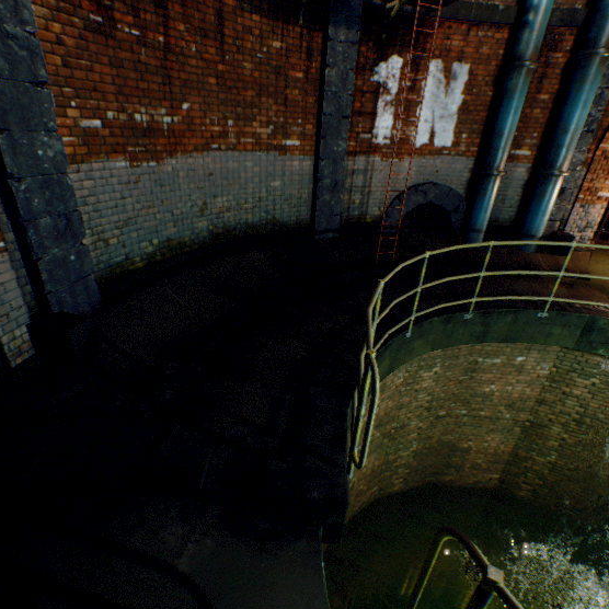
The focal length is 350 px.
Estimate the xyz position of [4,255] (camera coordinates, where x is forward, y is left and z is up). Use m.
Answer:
(3.19, 2.79, 0.45)

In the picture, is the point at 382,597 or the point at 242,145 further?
the point at 382,597

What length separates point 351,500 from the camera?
7411 millimetres

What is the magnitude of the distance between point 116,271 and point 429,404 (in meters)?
6.33

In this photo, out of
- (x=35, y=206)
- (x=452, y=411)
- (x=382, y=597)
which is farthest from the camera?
(x=382, y=597)

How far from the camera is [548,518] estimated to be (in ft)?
27.7

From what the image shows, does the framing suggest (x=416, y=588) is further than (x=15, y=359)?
No

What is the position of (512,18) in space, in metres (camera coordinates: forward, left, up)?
(7.23, -4.09, 5.66)

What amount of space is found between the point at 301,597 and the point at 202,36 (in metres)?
6.63

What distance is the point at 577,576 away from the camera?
8.38 meters

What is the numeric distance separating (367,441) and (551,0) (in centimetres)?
881

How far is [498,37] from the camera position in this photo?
7.45m

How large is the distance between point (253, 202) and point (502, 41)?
613 cm

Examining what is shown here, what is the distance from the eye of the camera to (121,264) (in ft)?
15.7

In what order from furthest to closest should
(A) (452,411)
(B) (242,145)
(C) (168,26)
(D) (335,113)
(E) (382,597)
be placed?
1. (E) (382,597)
2. (A) (452,411)
3. (D) (335,113)
4. (B) (242,145)
5. (C) (168,26)

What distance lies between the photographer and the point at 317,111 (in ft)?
22.7

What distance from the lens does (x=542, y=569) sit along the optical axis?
8.98m

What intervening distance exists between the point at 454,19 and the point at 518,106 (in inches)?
84.7

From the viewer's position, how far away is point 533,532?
8.74m

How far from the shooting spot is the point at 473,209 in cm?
849

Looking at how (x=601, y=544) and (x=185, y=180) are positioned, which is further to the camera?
(x=601, y=544)

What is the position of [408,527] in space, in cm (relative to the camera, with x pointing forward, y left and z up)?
(948, -280, -607)

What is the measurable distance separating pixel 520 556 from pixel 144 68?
1317 cm
